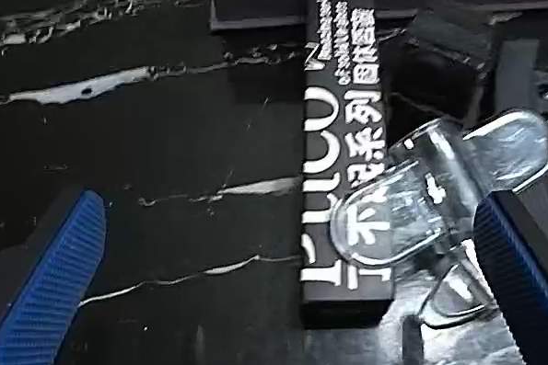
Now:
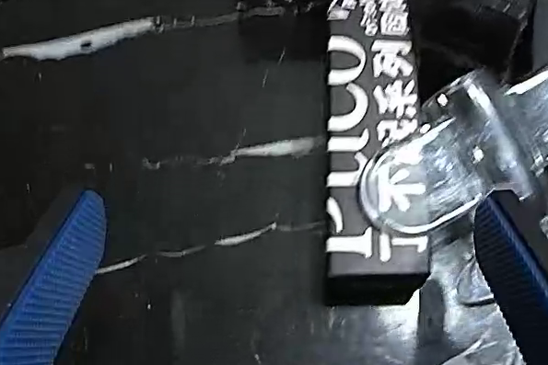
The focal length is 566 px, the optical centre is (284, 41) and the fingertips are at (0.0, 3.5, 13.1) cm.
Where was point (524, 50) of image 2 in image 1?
[488, 95]
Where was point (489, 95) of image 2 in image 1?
[450, 140]
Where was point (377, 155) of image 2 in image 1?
[346, 195]
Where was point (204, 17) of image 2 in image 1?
[195, 66]
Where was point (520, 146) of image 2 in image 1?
[478, 186]
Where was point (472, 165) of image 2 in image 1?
[434, 203]
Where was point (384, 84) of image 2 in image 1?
[355, 130]
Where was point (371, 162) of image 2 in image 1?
[340, 201]
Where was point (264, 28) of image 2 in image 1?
[250, 76]
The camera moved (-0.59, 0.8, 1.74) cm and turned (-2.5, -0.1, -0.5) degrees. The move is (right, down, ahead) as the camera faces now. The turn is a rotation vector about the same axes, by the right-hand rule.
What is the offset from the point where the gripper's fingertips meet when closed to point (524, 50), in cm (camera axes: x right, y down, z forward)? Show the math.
Same point in image 1: (488, 95)
Lens distortion: too large to triangulate
Depth by eye ≈ 17.0 cm
Right of the camera ≈ 7.7 cm
Down from the camera ≈ 0.3 cm
From the fingertips = (right, down, depth) − fingertips = (7.7, 0.3, 17.0) − (0.0, 3.5, 13.1) = (7.7, -3.2, 3.9) cm
Is that point where the fingertips would close? no
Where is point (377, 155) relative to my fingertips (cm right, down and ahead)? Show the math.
Same point in image 1: (346, 195)
Lens distortion: small
Corrected for the turn = (346, 195) rotated by (2.5, 0.1, 0.5) degrees = (345, 169)
Disparity in x = 345 − 377 = -32 px
Pixels from centre = 345 − 284 = 61 px
Depth = (focal length × move right − pixels from centre × move ahead) ÷ disparity = (566 × (-0.59) − 61 × 1.74) ÷ (-32) = (-333.94 − 106.14) ÷ (-32) = -440.08 ÷ (-32) = 13.8 cm
Right of the camera = (x − centre x) × depth ÷ focal length = (377 − 284) × 13.8 ÷ 566 = 2.3 cm
Down from the camera = (y − centre y) × depth ÷ focal length = (155 − 41) × 13.8 ÷ 566 = 2.8 cm
From the fingertips = (right, down, depth) − fingertips = (2.3, 2.8, 13.8) − (0.0, 3.5, 13.1) = (2.3, -0.7, 0.7) cm
Is that point where the fingertips would close? maybe
